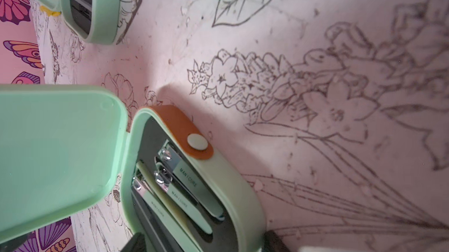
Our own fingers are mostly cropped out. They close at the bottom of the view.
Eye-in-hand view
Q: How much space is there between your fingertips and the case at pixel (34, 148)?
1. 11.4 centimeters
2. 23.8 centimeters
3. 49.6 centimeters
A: 1. 11.4 centimeters
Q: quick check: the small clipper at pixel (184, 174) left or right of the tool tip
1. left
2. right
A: 1. left
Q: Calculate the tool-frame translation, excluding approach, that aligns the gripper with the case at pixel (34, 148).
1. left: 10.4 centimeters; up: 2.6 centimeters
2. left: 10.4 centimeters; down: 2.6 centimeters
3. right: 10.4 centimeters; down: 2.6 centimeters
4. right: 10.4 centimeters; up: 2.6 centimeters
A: 1. left: 10.4 centimeters; up: 2.6 centimeters
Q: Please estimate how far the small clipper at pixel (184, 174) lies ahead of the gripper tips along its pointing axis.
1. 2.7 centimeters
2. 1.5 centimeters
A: 1. 2.7 centimeters
